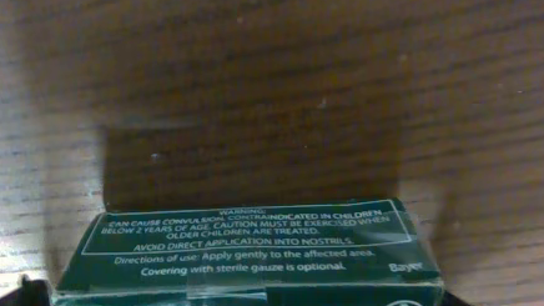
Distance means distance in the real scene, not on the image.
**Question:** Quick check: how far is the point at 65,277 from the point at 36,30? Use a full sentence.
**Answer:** The point at 65,277 and the point at 36,30 sit about 4.4 cm from each other.

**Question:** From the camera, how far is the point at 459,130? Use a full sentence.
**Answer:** Judging by eye, the point at 459,130 is 7.9 cm from the camera.

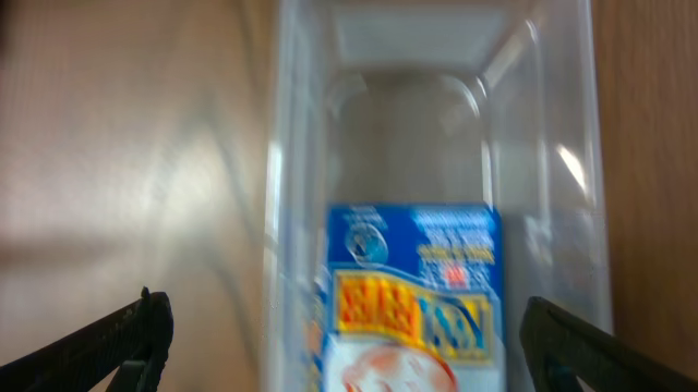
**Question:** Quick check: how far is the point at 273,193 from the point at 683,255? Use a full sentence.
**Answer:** The point at 273,193 and the point at 683,255 sit about 27.5 cm from each other.

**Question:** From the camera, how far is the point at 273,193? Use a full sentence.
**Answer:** Judging by eye, the point at 273,193 is 24.6 cm from the camera.

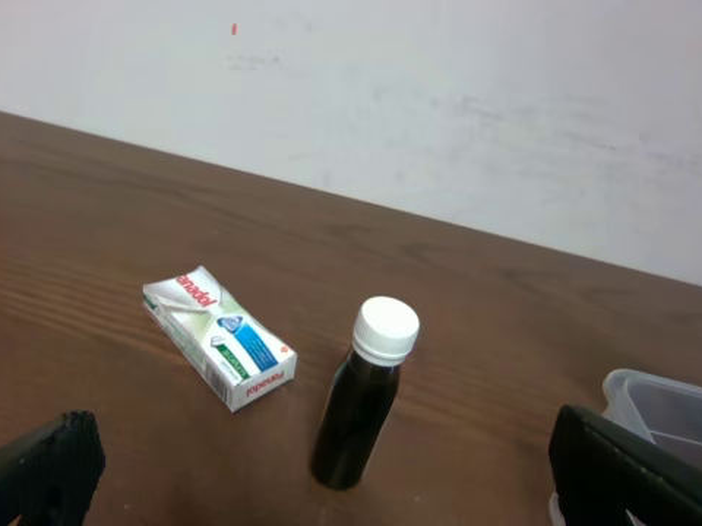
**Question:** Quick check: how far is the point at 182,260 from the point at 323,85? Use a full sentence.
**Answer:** The point at 182,260 and the point at 323,85 sit about 27.1 cm from each other.

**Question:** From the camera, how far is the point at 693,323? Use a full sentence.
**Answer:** Judging by eye, the point at 693,323 is 54.3 cm from the camera.

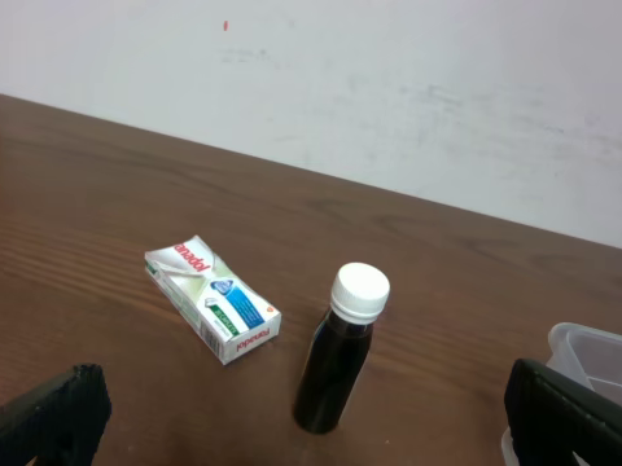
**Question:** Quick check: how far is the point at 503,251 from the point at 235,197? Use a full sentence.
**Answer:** The point at 503,251 and the point at 235,197 sit about 33.9 cm from each other.

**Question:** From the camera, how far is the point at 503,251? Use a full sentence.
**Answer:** Judging by eye, the point at 503,251 is 53.1 cm from the camera.

